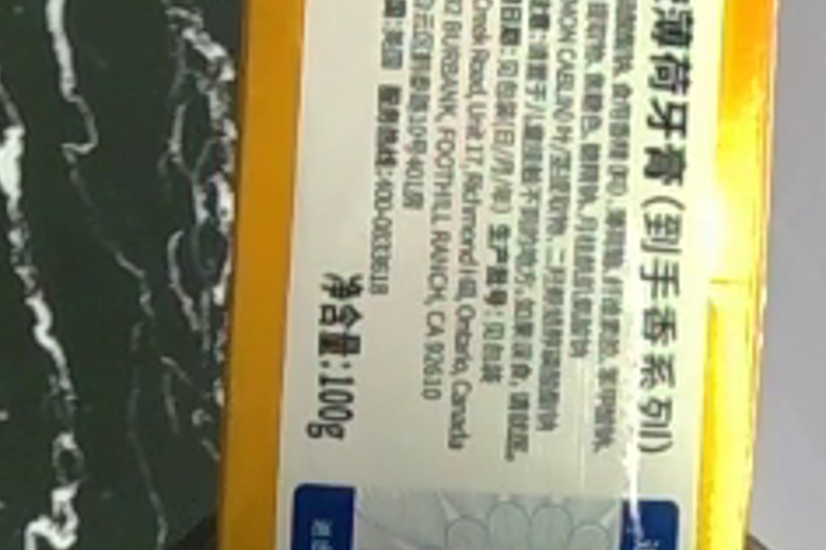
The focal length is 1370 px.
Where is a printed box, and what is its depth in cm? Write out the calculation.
Location: (502, 54)
Edge pixels: (230, 353), (758, 381)
Span in pixels = √((758 - 230)² + (381 - 353)²) = 529 px
Physical span ≈ 4.5 cm
Distance from the camera = focal length × physical span / span in pixels = 1370 × 4.5 / 529 = 11.7 cm
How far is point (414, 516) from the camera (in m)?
0.11
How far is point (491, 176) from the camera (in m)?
0.12
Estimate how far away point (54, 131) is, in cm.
49.1
